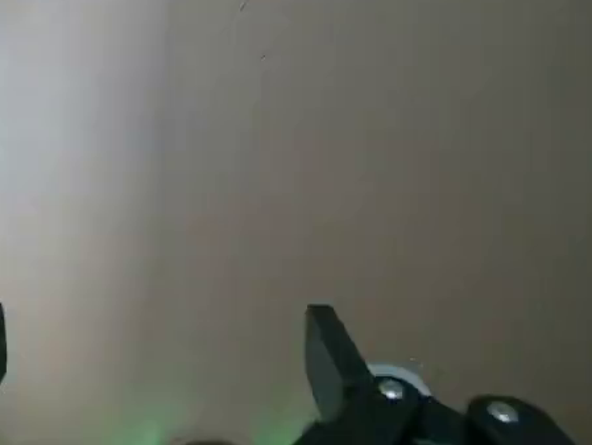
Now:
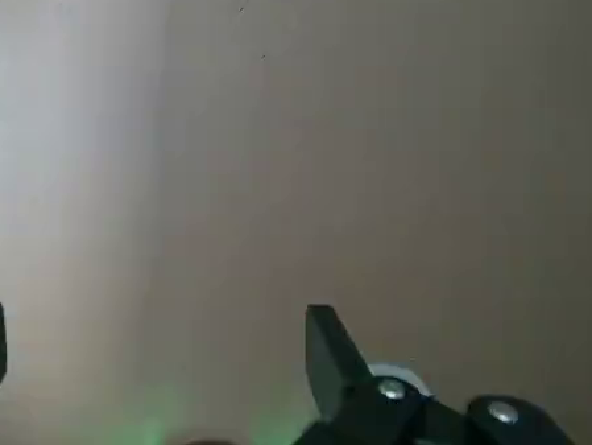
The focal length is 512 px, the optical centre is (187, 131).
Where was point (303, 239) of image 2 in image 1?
[303, 239]
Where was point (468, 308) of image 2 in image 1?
[468, 308]
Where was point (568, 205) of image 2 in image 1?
[569, 205]
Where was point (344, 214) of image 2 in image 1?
[344, 214]
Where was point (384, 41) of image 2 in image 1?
[384, 41]
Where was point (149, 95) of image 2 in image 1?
[148, 95]
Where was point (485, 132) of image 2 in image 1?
[486, 132]
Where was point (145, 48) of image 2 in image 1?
[144, 47]
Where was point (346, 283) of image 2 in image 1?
[345, 283]
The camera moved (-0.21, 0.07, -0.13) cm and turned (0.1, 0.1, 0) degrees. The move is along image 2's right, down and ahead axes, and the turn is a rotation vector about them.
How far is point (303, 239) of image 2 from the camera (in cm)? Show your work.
Same point in image 1: (303, 239)
Lens distortion: small
With the camera's turn undone = (303, 239) rotated by (-0.1, -0.1, 0) degrees = (302, 240)
Shift in x = 302 − 303 = -1 px, too small to triangulate
Depth ≈ 58.9 cm
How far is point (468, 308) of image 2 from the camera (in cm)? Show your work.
Same point in image 1: (468, 308)
Lens distortion: small
With the camera's turn undone = (468, 308) rotated by (-0.1, -0.1, 0) degrees = (467, 309)
Shift in x = 467 − 468 = -1 px, too small to triangulate
Depth ≈ 59.4 cm
